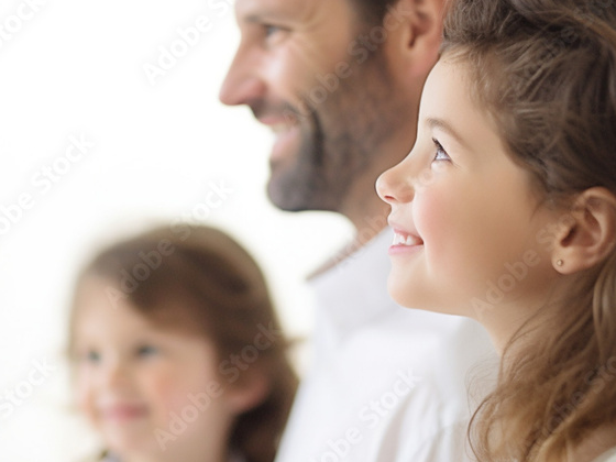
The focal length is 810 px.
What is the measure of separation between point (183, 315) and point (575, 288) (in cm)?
58

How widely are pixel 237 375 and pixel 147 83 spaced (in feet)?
1.53

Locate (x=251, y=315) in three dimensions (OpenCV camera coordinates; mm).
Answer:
(-75, 111, 1057)

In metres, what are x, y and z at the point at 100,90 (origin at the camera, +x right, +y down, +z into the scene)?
(-0.32, -0.22, 1.23)

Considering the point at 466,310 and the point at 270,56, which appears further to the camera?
the point at 270,56

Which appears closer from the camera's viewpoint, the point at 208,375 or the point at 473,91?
the point at 473,91

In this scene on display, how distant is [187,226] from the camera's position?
42.8 inches

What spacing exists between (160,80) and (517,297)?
0.79 metres

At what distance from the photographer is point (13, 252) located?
1.24 metres

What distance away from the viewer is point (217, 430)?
3.35 feet

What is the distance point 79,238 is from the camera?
3.97 feet

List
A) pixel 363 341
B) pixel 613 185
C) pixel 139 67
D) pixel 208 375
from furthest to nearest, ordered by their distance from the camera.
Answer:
pixel 139 67, pixel 208 375, pixel 363 341, pixel 613 185

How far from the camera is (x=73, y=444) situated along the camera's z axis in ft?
3.85

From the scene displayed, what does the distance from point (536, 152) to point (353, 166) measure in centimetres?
34

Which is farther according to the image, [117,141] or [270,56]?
[117,141]

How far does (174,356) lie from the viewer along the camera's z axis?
1.00 meters

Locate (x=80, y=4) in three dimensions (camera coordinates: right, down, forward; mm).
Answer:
(-345, -343, 1213)

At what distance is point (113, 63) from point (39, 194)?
232 millimetres

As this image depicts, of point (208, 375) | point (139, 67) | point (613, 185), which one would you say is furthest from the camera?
point (139, 67)

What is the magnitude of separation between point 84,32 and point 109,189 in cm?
24

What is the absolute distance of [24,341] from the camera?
4.03 feet

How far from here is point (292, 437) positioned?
891 millimetres

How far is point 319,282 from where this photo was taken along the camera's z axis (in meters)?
0.89
